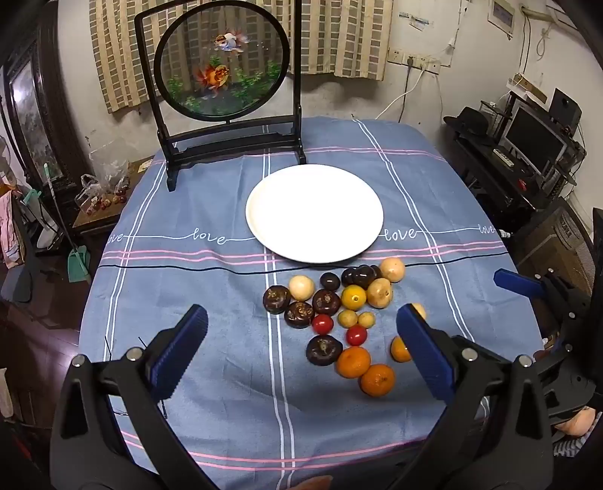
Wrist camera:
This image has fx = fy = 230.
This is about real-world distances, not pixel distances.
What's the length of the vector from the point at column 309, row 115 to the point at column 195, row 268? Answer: About 1089 millimetres.
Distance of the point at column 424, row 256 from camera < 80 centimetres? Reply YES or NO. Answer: YES.
